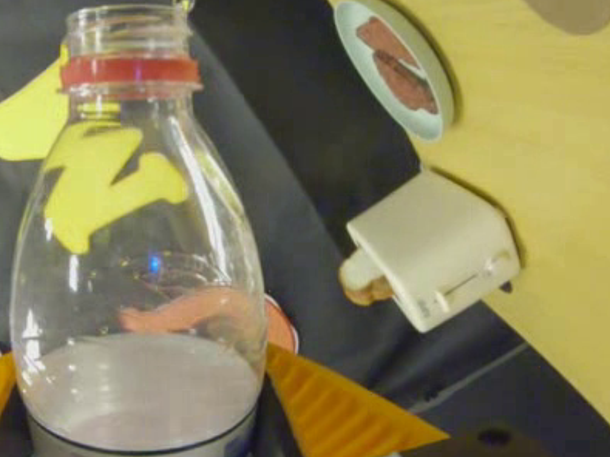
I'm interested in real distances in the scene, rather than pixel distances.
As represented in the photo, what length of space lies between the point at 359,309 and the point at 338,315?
3.9cm

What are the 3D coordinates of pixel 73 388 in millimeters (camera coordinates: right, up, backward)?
(-45, -41, -95)

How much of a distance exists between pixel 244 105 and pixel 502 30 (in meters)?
0.49

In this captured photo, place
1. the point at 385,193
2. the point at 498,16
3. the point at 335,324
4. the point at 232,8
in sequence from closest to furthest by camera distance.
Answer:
1. the point at 498,16
2. the point at 232,8
3. the point at 385,193
4. the point at 335,324

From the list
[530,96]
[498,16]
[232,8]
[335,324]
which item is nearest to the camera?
[498,16]

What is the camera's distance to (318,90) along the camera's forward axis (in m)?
0.75

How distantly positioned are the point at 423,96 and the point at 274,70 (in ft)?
0.97

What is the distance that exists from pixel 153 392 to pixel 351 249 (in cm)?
78.6

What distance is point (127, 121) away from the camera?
0.315 ft

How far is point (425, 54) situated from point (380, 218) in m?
0.26

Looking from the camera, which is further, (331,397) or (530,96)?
(530,96)

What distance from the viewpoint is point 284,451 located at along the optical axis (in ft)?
0.32

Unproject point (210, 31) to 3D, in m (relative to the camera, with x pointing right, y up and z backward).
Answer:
(-0.129, 0.335, -0.694)

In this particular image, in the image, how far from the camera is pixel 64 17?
664mm

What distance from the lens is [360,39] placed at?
56.5 centimetres

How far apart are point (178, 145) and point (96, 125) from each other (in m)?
0.02

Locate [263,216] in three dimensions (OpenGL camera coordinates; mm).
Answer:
(-68, 22, -837)

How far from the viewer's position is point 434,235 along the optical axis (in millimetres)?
566

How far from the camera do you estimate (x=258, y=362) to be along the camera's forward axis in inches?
4.61

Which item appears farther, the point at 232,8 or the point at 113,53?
the point at 232,8

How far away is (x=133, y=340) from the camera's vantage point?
97mm

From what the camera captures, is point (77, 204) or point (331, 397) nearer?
point (77, 204)

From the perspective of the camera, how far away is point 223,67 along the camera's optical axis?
72.1cm
